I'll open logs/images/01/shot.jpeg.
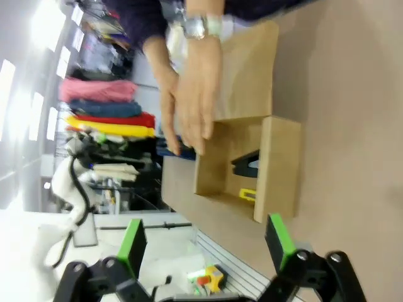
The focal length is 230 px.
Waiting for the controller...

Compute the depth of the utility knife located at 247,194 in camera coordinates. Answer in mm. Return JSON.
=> {"result_mm": 516}
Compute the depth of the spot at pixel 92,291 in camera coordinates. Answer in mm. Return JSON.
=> {"result_mm": 88}
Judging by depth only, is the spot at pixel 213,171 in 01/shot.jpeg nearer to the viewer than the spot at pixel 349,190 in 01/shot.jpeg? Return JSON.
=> {"result": false}
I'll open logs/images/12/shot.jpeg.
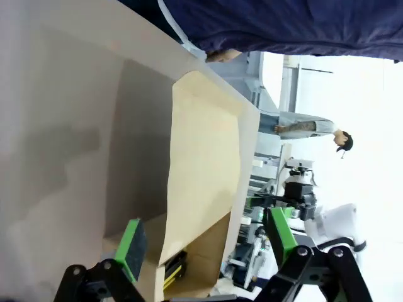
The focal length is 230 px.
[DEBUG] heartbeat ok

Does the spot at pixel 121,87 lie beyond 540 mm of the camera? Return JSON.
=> {"result": false}
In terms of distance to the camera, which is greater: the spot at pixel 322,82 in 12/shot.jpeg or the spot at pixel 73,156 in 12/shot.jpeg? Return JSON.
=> {"result": "spot at pixel 322,82 in 12/shot.jpeg"}
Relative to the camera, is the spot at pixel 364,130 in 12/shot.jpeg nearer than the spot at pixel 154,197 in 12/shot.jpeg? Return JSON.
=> {"result": false}
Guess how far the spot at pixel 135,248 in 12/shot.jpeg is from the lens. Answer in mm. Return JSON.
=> {"result_mm": 119}
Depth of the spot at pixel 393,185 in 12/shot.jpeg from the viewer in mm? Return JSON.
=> {"result_mm": 2889}
